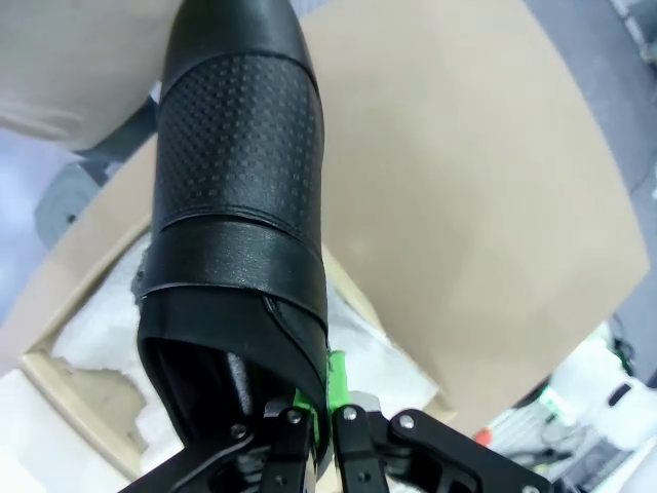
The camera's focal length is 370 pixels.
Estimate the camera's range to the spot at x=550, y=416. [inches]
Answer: approx. 25.2 in
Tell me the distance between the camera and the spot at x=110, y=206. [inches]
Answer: approx. 15.2 in
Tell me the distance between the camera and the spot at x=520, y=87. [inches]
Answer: approx. 15.6 in
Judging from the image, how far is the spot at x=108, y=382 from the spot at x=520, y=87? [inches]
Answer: approx. 25.6 in
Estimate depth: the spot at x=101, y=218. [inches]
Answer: approx. 15.2 in
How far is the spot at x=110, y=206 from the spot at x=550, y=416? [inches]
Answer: approx. 33.9 in
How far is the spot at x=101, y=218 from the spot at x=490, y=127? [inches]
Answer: approx. 18.8 in
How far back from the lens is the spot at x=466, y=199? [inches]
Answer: approx. 16.5 in
